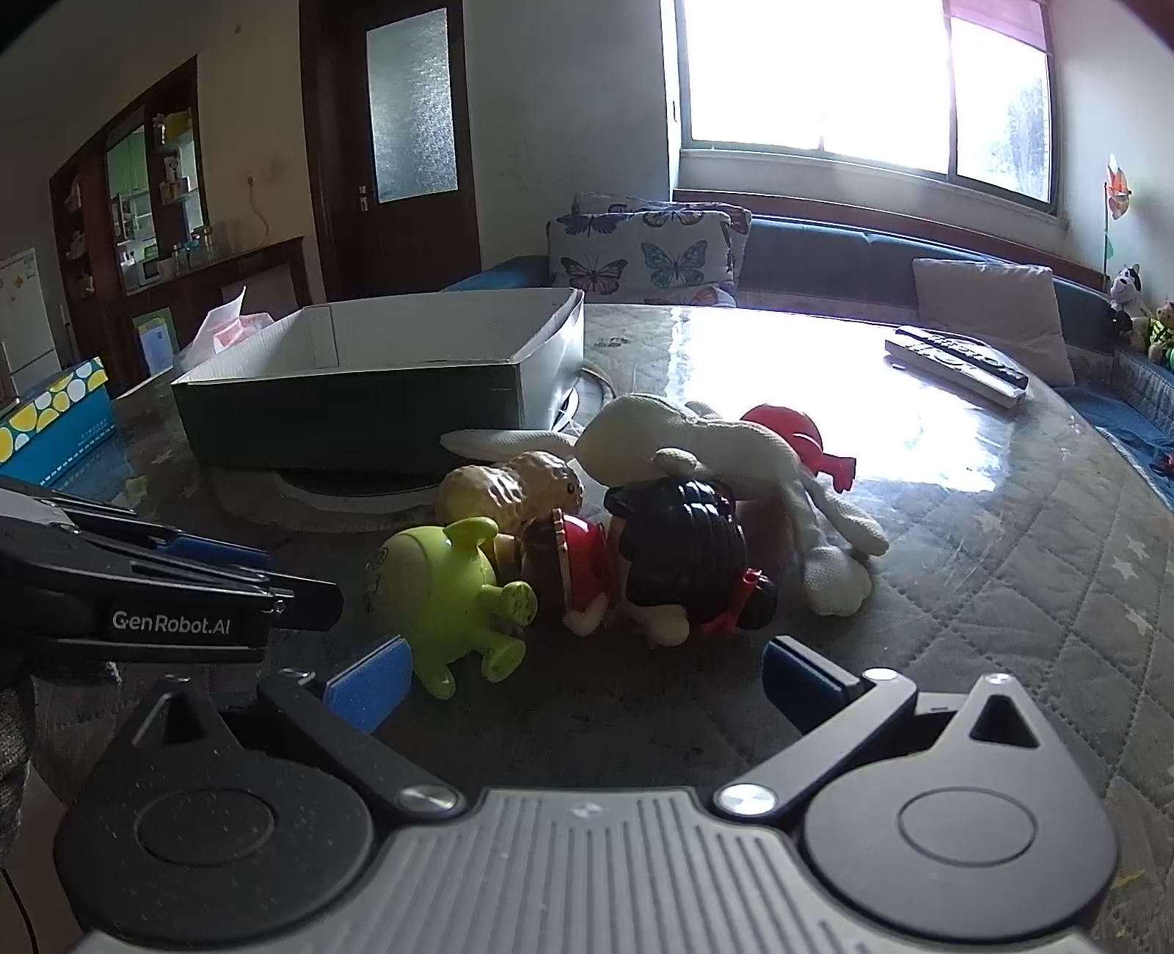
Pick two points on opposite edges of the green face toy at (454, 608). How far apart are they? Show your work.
Actual size ≈ 5.8 cm
Endpoints: (410, 529), (495, 682)
Size in pixels = √((495 − 410)² + (682 − 529)²) = 175 px
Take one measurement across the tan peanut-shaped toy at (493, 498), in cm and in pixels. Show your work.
Actual size ≈ 6.4 cm
Endpoints: (435, 512), (579, 479)
Size in pixels = √((579 − 435)² + (512 − 479)²) = 148 px
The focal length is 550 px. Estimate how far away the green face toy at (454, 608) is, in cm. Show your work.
Depth = focal length × actual size ÷ size in pixels = 550 × 5.8 ÷ 175 = 18.2 cm
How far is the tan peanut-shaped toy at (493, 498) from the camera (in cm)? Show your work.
Depth = focal length × actual size ÷ size in pixels = 550 × 6.4 ÷ 148 = 23.8 cm
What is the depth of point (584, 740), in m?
0.17
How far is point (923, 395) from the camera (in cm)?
39.2
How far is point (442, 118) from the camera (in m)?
1.93
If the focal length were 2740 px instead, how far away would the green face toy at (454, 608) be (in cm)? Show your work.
Depth = focal length × actual size ÷ size in pixels = 2740 × 5.8 ÷ 175 = 90.8 cm
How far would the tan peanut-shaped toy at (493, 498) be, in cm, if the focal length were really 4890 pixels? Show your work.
Depth = focal length × actual size ÷ size in pixels = 4890 × 6.4 ÷ 148 = 211.5 cm
